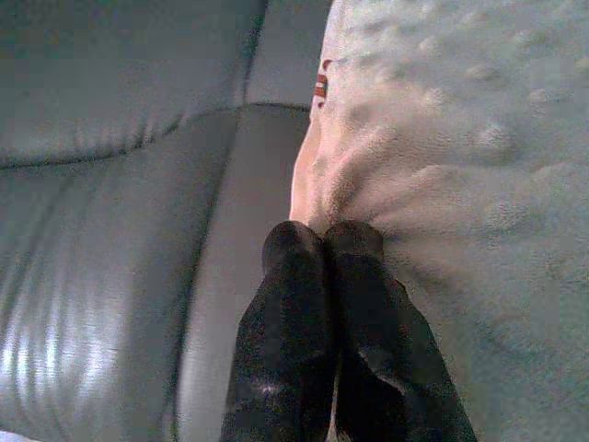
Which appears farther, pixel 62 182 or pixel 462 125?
pixel 62 182

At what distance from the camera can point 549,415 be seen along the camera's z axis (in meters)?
0.071

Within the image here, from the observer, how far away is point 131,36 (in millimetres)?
369

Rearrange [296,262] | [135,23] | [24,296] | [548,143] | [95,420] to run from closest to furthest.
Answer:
[296,262] < [548,143] < [95,420] < [24,296] < [135,23]

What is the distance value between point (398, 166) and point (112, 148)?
29.2 cm

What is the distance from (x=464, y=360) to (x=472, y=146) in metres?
0.054

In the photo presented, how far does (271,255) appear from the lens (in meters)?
0.084

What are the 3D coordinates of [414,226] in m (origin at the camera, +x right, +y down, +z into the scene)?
(0.029, 0.001, 0.094)

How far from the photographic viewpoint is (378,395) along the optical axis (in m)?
0.056

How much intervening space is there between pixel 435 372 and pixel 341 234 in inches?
1.41

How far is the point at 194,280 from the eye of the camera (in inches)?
9.28

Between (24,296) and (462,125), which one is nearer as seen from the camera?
(462,125)

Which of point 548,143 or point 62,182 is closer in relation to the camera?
point 548,143

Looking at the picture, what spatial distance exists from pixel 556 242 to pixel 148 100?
326 mm

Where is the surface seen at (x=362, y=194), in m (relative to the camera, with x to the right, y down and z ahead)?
(0.017, -0.007, 0.101)

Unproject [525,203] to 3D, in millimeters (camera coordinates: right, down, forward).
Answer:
(54, -4, 88)

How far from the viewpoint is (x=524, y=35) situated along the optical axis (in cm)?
11.6

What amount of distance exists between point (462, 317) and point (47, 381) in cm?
27.8

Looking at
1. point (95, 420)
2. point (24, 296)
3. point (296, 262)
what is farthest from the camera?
point (24, 296)

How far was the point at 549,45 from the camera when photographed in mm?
112

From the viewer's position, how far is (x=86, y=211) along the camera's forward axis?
0.295 m

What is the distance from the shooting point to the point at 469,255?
8.7cm

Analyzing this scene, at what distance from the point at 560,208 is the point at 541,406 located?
4.4cm
